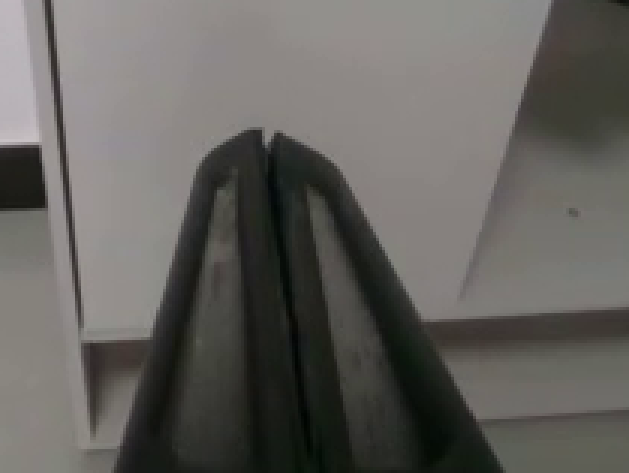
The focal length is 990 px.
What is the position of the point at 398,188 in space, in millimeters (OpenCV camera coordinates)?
(50, -31, 635)

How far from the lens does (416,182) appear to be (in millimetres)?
634

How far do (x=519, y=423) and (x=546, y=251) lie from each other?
0.170 metres

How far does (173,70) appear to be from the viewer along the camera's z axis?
53.2cm

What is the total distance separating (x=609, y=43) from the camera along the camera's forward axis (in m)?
0.936

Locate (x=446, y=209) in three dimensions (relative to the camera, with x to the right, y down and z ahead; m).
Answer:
(0.083, -0.018, 0.658)

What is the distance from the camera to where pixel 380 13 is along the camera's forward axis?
0.537 meters

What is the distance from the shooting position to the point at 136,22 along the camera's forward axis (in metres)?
0.505

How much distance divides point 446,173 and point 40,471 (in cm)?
41.1

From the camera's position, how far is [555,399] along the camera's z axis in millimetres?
880

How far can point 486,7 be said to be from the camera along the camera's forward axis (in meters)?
0.549

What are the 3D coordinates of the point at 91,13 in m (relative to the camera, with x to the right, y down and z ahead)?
(-0.118, -0.116, 0.494)

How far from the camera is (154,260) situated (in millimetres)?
633

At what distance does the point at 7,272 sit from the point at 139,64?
1.413 ft

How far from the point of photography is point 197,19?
51.3 cm
